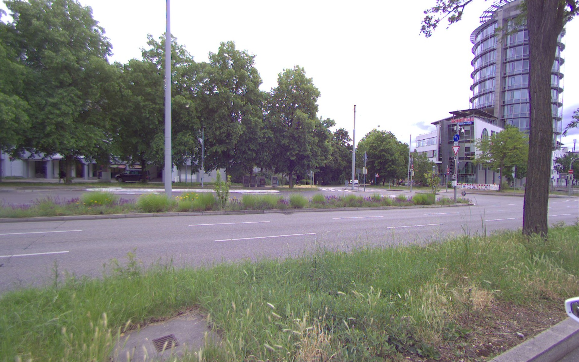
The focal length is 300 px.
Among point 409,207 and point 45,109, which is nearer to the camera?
point 409,207

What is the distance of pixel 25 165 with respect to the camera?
44.9 m

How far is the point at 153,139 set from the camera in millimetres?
28364

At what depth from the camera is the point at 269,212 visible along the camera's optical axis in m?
13.7

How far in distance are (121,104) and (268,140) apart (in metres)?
14.7

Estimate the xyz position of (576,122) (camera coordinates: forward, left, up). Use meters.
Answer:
(12.53, -12.03, 2.48)

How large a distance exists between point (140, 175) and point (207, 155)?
10.6 metres

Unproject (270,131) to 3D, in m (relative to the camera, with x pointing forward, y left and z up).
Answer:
(33.56, 2.36, 5.55)

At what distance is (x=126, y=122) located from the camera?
2895 centimetres

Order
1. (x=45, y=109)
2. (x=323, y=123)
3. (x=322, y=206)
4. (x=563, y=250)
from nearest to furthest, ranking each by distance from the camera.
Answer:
(x=563, y=250) → (x=322, y=206) → (x=45, y=109) → (x=323, y=123)

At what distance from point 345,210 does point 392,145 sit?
57885mm

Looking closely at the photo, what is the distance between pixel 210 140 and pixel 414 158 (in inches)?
1637

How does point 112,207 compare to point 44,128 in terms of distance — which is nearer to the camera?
point 112,207

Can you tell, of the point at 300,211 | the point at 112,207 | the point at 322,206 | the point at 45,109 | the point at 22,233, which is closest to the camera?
the point at 22,233

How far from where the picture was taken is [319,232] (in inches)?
340

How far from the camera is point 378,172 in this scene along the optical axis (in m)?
63.3

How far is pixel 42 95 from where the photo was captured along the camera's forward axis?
22.8 metres

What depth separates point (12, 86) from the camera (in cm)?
2191

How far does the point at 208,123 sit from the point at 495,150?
46.5m

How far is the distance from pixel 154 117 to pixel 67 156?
803 cm

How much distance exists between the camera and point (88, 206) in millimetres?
11677

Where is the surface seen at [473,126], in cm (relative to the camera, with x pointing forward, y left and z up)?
(6294, -3847, 1158)

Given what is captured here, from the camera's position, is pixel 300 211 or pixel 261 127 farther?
pixel 261 127
